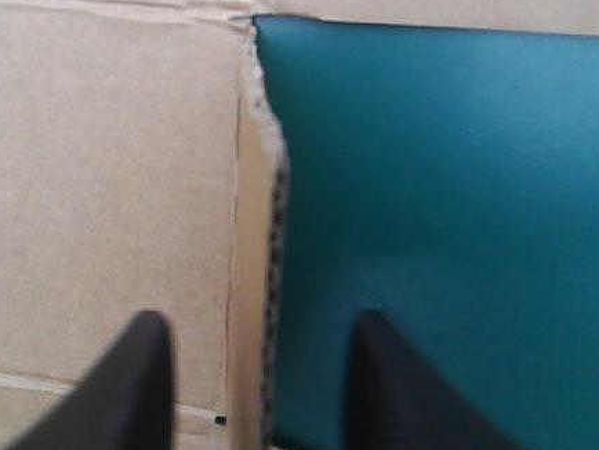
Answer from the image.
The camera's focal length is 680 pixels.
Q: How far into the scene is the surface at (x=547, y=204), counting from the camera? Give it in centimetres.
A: ~14.8 cm
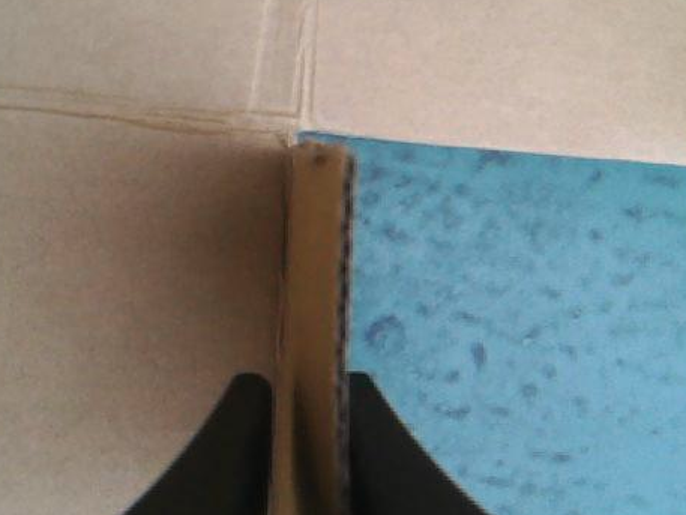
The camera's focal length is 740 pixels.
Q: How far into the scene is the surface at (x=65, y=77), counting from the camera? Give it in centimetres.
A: ~14.8 cm
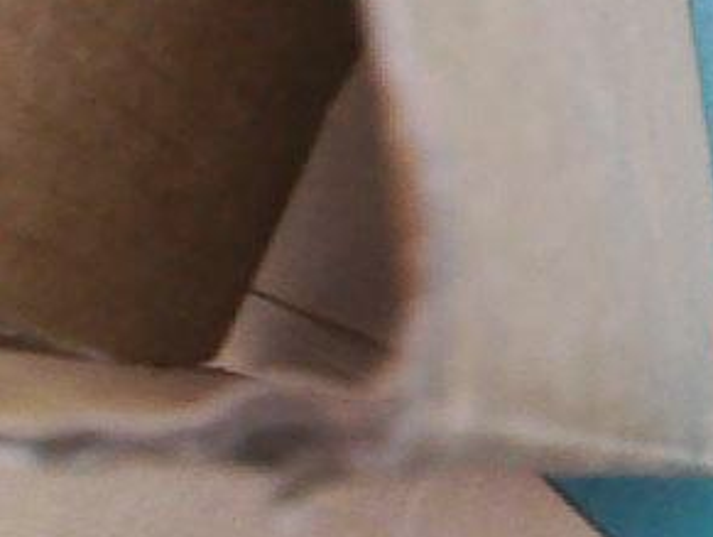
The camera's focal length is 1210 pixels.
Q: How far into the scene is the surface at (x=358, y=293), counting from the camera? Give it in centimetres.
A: ~24.7 cm
